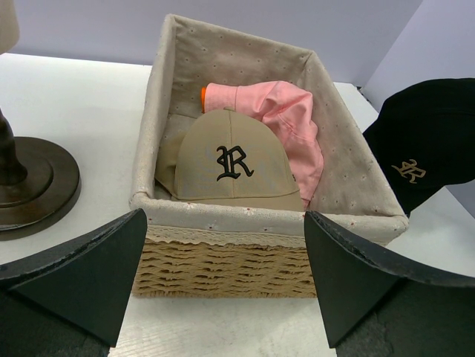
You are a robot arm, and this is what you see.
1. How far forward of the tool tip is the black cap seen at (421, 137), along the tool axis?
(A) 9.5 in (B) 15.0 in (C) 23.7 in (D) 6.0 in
A
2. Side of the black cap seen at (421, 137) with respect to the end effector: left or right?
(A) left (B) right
B
